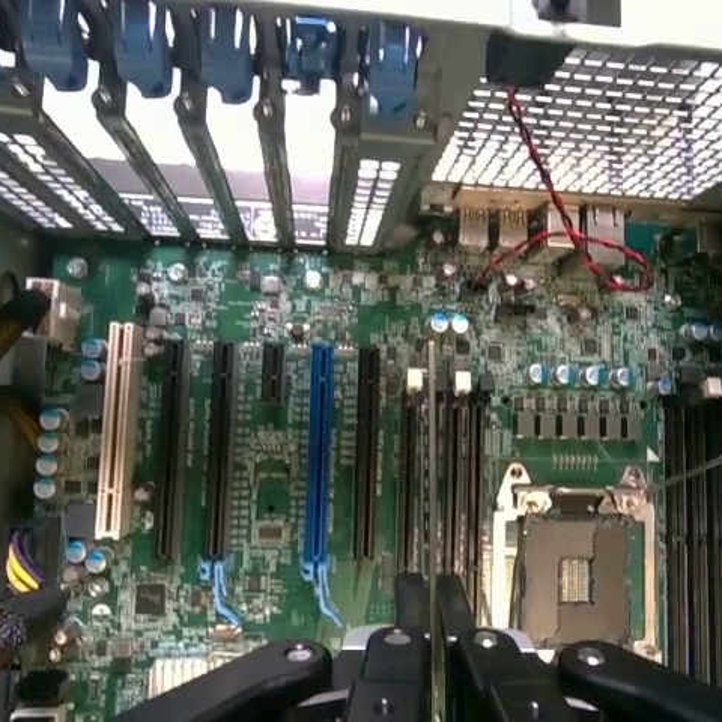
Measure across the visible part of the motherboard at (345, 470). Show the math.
Actual span ≈ 27.4 cm
Edge pixels: (35, 483), (666, 457)
Span in the image = √((666 − 35)² + (483 − 457)²) = 632 px
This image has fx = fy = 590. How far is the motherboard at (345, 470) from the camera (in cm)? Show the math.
Depth = focal length × actual span ÷ span in the image = 590 × 27.4 ÷ 632 = 25.6 cm
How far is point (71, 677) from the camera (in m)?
0.237
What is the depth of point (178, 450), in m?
0.245
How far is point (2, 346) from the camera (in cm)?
18.2
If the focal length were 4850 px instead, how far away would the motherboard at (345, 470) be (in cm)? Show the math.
Depth = focal length × actual span ÷ span in the image = 4850 × 27.4 ÷ 632 = 210.3 cm
